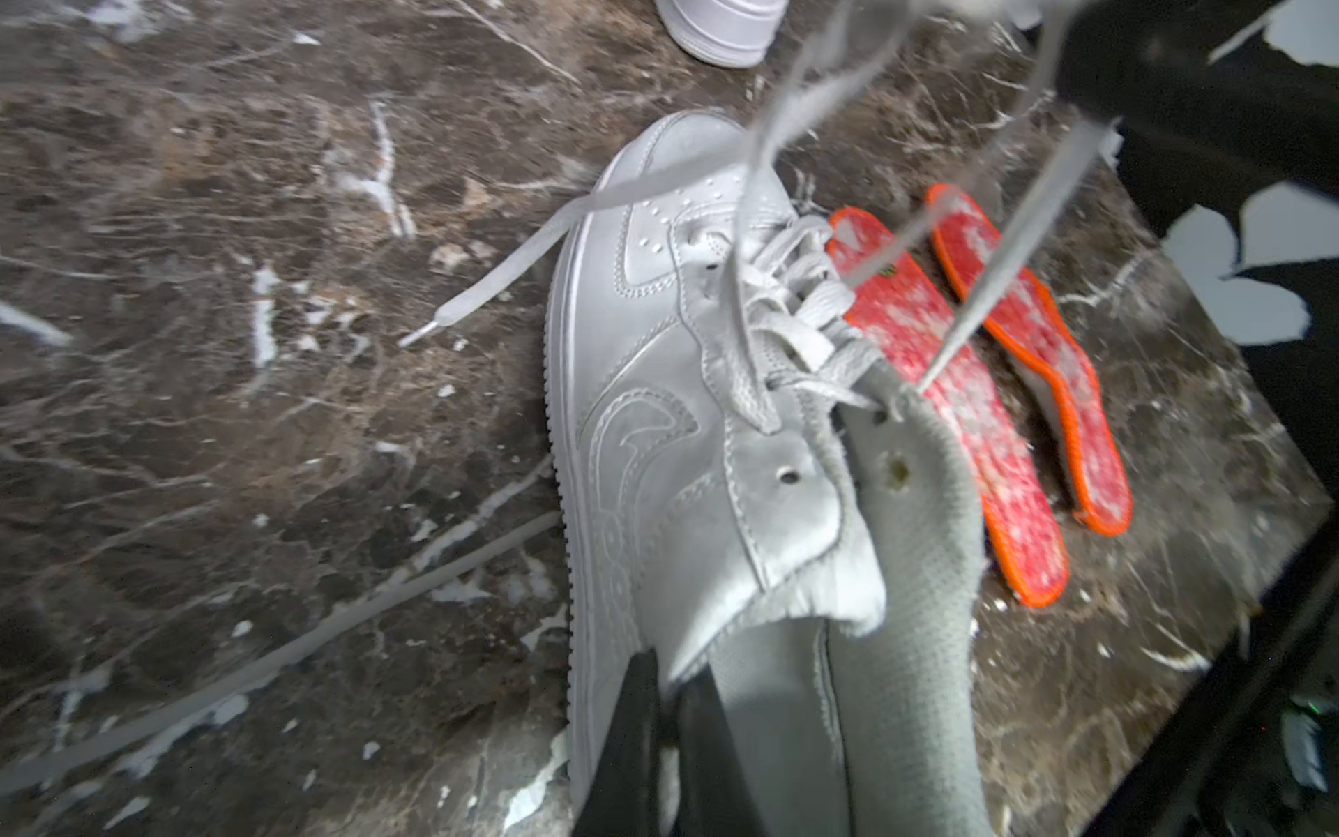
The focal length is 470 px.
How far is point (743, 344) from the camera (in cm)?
10.7
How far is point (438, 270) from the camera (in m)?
0.20
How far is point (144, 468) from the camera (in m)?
0.15
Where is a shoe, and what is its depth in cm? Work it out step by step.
Position in the image: (722, 33)
Edge pixels: (669, 34), (775, 34)
Size in pixels = 775 - 669 = 106 px
Actual size: about 6.6 cm
Distance = focal length * actual size / size in pixels = 470 * 6.6 / 106 = 29.3 cm
